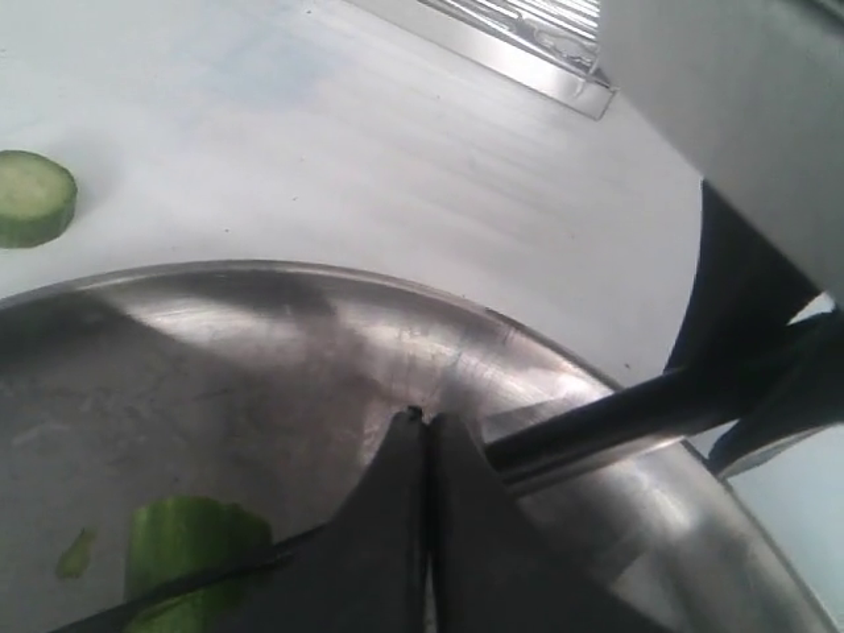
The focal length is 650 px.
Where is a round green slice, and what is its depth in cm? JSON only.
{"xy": [29, 198], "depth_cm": 17.6}
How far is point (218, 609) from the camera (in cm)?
12.7
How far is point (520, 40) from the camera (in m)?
0.304
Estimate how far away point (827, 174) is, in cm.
6.0
